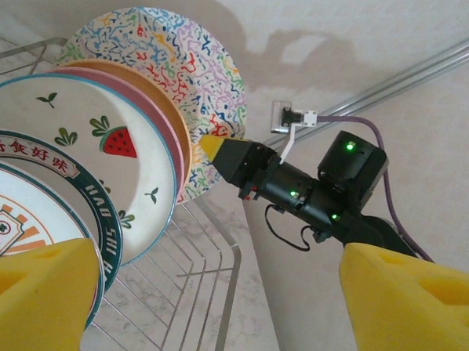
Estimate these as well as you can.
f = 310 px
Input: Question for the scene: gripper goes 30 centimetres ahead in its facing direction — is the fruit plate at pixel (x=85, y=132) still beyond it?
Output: No.
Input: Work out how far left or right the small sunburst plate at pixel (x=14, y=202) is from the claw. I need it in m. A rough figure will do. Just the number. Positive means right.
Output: -0.14
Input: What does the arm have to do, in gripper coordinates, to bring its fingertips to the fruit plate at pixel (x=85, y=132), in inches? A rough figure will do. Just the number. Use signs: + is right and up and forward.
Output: (-5, -2, 8)
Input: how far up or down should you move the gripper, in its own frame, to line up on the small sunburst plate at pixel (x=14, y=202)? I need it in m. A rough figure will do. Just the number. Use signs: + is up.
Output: -0.05
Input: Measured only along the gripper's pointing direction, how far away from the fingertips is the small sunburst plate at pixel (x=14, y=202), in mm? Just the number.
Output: 96
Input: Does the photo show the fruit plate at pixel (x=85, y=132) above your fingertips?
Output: Yes.
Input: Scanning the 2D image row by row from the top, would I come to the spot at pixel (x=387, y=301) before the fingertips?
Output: No.
